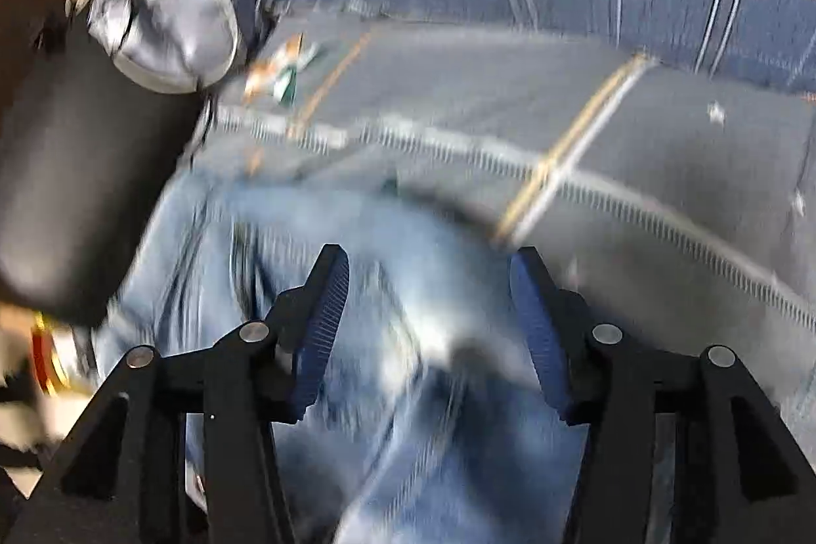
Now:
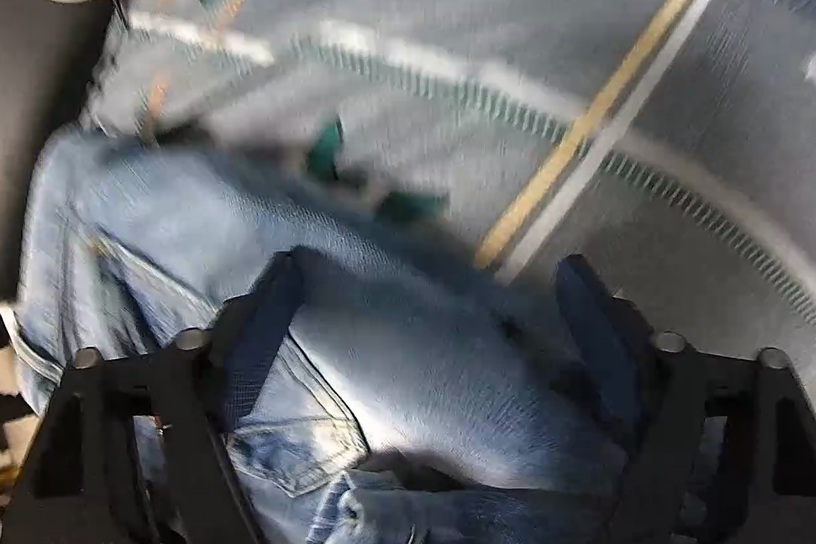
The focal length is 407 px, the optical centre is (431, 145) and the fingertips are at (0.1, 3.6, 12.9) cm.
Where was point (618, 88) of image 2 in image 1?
[567, 144]
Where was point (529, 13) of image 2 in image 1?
[512, 104]
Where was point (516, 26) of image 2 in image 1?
[503, 113]
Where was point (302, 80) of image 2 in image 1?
[367, 157]
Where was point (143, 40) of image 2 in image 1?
[229, 130]
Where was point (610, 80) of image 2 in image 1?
[562, 140]
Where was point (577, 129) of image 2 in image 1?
[540, 173]
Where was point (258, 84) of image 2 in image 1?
[335, 158]
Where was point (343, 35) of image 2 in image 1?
[395, 125]
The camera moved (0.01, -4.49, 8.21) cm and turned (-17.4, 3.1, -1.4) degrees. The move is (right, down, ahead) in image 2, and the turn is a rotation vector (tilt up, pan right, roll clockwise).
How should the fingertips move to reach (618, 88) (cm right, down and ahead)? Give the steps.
Same point in image 1: (567, 144)
Lens distortion: too large to triangulate
Depth by eye ≈ 13.7 cm
Right of the camera ≈ 6.9 cm
Down from the camera ≈ -2.1 cm
From the fingertips = (right, down, depth) - fingertips = (6.9, -2.1, 13.7) - (0.1, 3.6, 12.9) = (6.8, -5.7, 0.8) cm
Would closing now pinch that exact spot? no
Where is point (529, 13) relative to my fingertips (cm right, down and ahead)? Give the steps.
Same point in image 1: (512, 104)
Lens distortion: too large to triangulate
Depth by eye ≈ 15.2 cm
Right of the camera ≈ 3.9 cm
Down from the camera ≈ -5.2 cm
From the fingertips = (right, down, depth) - fingertips = (3.9, -5.2, 15.2) - (0.1, 3.6, 12.9) = (3.8, -8.8, 2.3) cm
Would closing now pinch that exact spot? no
